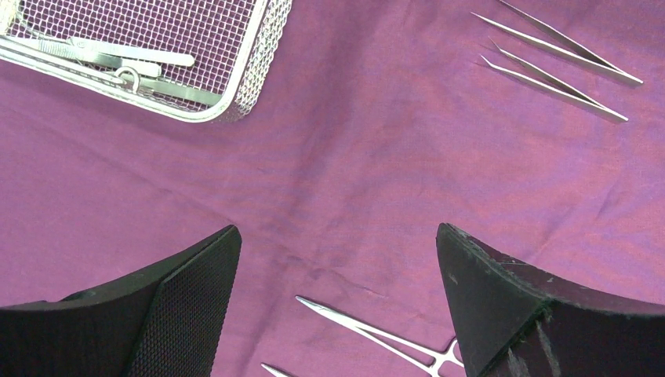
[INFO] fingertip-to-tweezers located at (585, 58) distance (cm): 24
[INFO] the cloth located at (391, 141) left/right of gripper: right
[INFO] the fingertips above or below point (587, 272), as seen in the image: above
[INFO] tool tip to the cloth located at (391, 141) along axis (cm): 12
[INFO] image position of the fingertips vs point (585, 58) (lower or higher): lower
